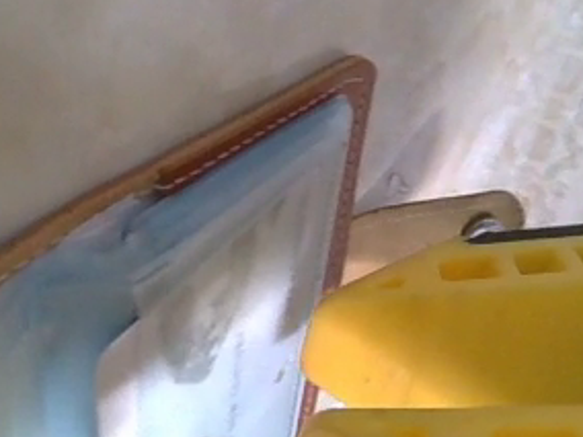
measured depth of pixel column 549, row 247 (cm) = 15
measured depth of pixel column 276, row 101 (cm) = 13
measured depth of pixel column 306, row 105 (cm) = 13
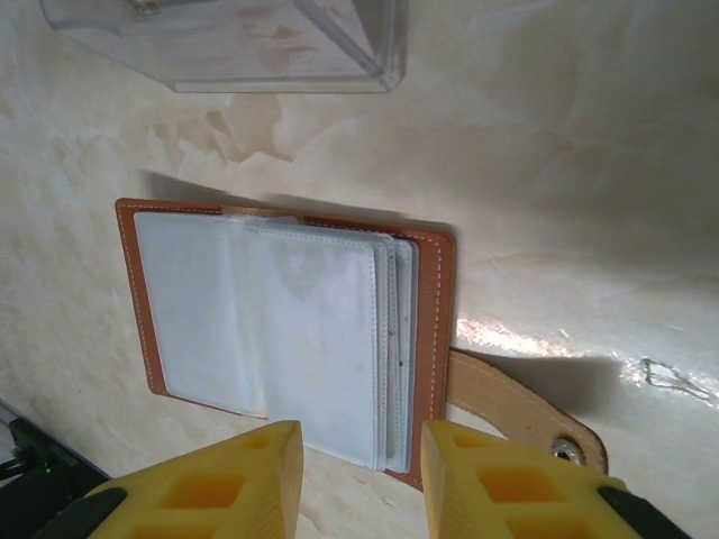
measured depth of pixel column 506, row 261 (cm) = 13
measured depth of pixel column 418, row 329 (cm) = 15
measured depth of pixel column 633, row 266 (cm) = 12
